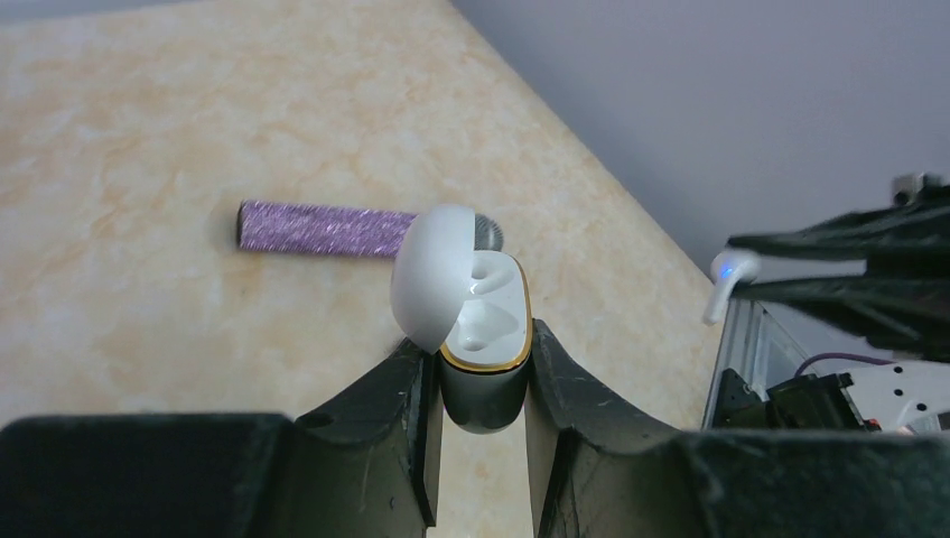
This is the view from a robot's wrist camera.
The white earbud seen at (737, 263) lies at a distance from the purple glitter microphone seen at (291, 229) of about 30 cm.
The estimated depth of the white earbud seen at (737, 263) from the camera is 18 cm.
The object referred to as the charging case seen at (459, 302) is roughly 5 cm long.
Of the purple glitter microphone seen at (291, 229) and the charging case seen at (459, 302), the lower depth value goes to the charging case.
